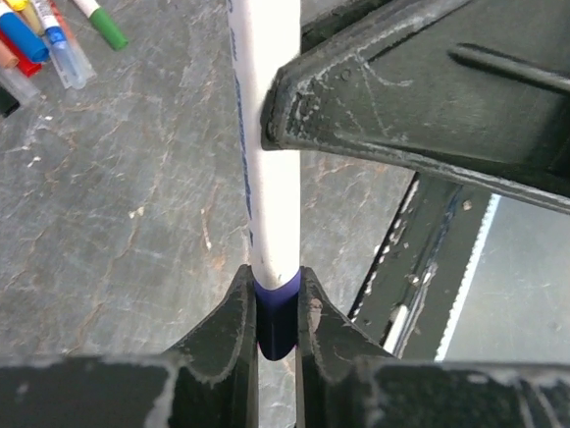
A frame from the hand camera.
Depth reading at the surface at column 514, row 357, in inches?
20.2 inches
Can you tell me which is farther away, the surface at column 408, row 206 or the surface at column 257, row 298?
the surface at column 408, row 206
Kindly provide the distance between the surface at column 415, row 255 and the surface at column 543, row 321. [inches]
9.5 inches
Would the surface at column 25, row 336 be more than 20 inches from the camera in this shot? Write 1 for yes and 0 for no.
0
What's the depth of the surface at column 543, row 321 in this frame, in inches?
21.8 inches
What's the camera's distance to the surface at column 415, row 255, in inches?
18.1 inches
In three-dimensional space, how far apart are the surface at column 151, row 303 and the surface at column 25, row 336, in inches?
3.3 inches
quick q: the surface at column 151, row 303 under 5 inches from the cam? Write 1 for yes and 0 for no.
0
